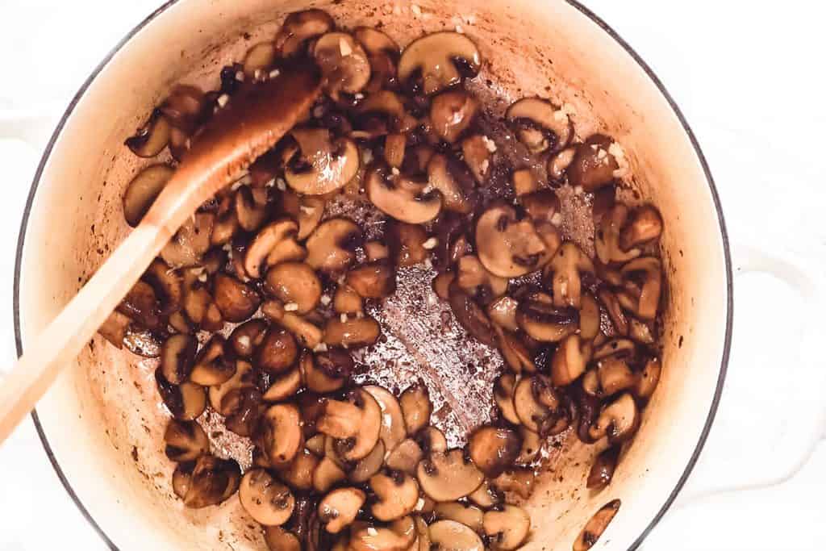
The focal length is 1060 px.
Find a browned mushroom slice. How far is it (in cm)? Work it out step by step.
Location: (439, 61)
Endpoints: (398, 72), (478, 51)
Span in pixels = √((478 - 398)² + (72 - 51)²) = 83 px
Real span ≈ 3.2 cm
Depth = focal length · real span / span in pixels = 1060 · 3.2 / 83 = 40.9 cm
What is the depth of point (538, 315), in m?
0.41
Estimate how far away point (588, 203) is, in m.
0.42
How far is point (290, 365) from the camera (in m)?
0.41
